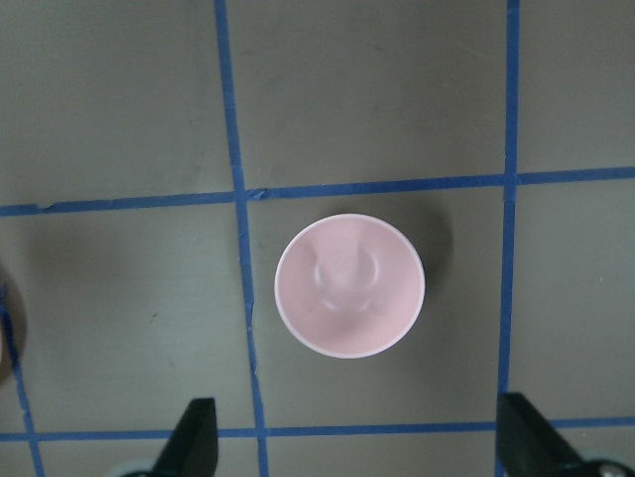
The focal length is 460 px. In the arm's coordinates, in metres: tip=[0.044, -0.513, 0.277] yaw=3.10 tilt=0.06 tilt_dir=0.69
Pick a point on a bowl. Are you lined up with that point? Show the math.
Bowl: pixel (349, 288)
Going straight down, the gripper lands at: (346, 264)
Gap right in the image ≈ 0.002 m
Gap up in the image ≈ -0.023 m
Image right, in the arm's axes = (cos(yaw), sin(yaw)) = (cos(3.10), sin(3.10)) = (-0.999, 0.042)
Image up, in the arm's axes = (-sin(yaw), cos(yaw)) = (-0.042, -0.999)
Move = gap right × image right + gap up × image up = 0.002 × (-0.999, 0.042) + (-0.023) × (-0.042, -0.999) = (-0.001, 0.023) m
Goal = tip + move = (0.044, -0.513) + (-0.001, 0.023) = (0.043, -0.490) m
Length of the move = √((-0.001)² + 0.023²) = 0.023 m
Lined up (within 0.02 m)? 0.023 ≥ 0.02, so no
